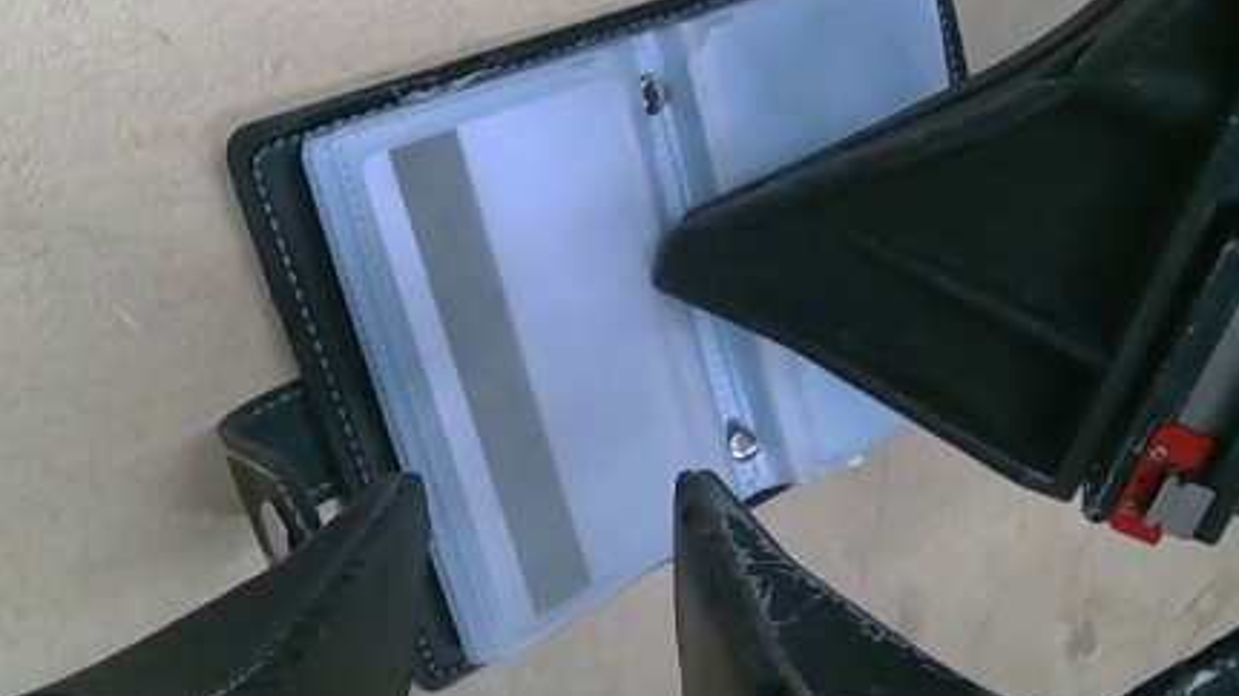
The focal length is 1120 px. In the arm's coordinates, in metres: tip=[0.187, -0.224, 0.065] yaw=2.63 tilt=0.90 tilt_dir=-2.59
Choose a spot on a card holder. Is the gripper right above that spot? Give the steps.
Card holder: pixel (688, 70)
Where the gripper would land: (419, 442)
Error right in the image ≈ 0.053 m
Error up in the image ≈ 0.064 m
Image right, in the arm's axes = (cos(yaw), sin(yaw)) = (cos(2.63), sin(2.63)) = (-0.872, 0.490)
Image up, in the arm's axes = (-sin(yaw), cos(yaw)) = (-0.490, -0.872)
Move = error right × image right + error up × image up = 0.053 × (-0.872, 0.490) + 0.064 × (-0.490, -0.872) = (-0.078, -0.030) m
Goal = tip + move = (0.187, -0.224) + (-0.078, -0.030) = (0.109, -0.254) m
Distance to move = √((-0.078)² + (-0.030)²) = 0.084 m
Lined up (within 0.02 m)? 0.084 ≥ 0.02, so no
